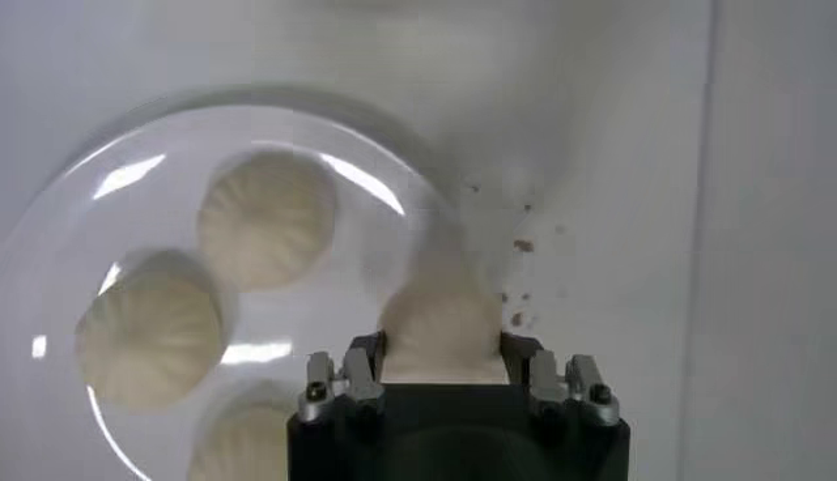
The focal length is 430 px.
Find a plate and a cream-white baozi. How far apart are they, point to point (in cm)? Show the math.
Plate: at (111, 215), depth ~ 28.7 cm
Cream-white baozi: at (266, 217), depth ~ 31.8 cm
Difference across the image ~ 9.4 cm
Depth difference = 31.8 - 28.7 = 3.1 cm
Straight-line distance = sqrt(difference across the image**2 + depth difference**2) = sqrt(9.4**2 + 3.1**2) = 9.9 cm
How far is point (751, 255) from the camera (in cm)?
35.2
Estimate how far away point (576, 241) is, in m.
0.381
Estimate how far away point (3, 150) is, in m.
0.291
